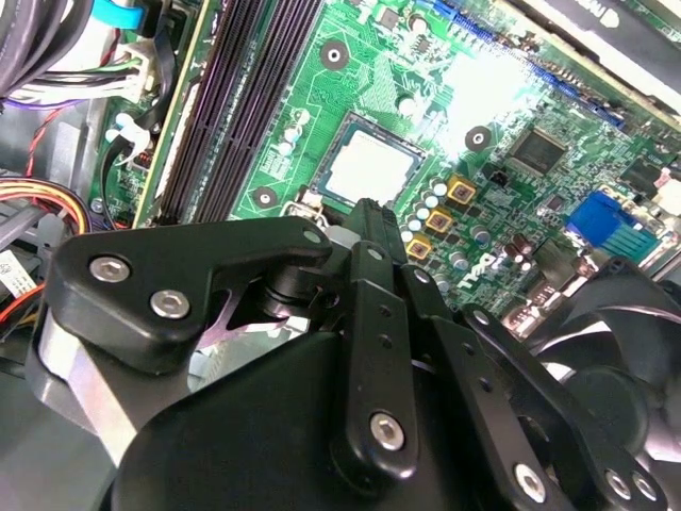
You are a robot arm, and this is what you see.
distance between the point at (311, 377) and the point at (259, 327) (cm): 3.8
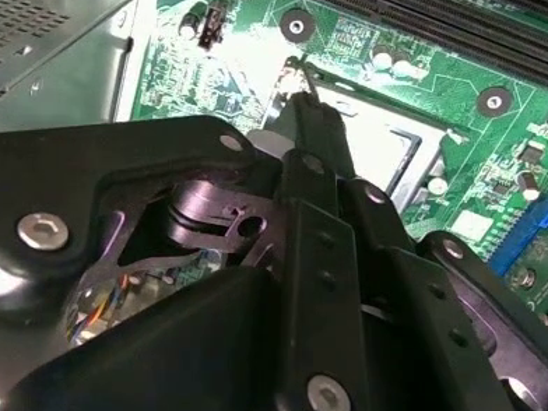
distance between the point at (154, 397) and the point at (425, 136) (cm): 16.1
